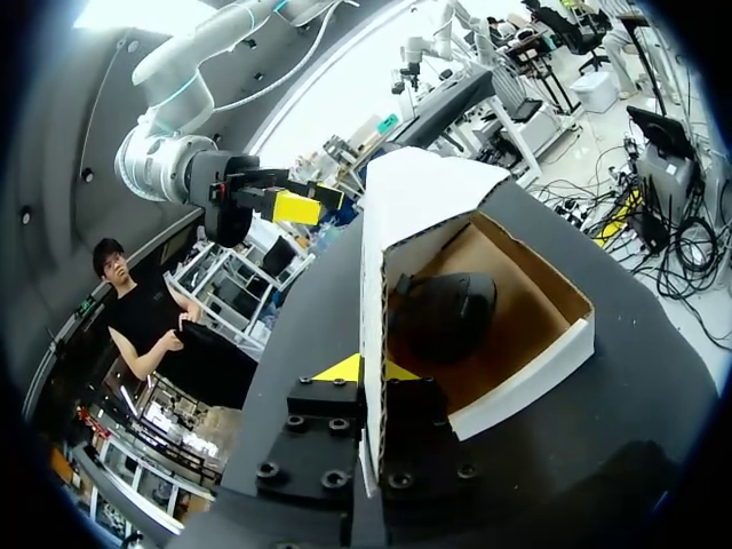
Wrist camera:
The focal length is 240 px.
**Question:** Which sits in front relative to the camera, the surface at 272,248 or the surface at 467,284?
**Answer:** the surface at 467,284

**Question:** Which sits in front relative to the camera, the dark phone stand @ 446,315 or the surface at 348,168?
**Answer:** the dark phone stand @ 446,315

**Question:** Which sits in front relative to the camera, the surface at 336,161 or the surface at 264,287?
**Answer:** the surface at 264,287

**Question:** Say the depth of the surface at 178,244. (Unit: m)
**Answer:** 3.55 metres

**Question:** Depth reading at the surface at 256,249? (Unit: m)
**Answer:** 3.86 metres

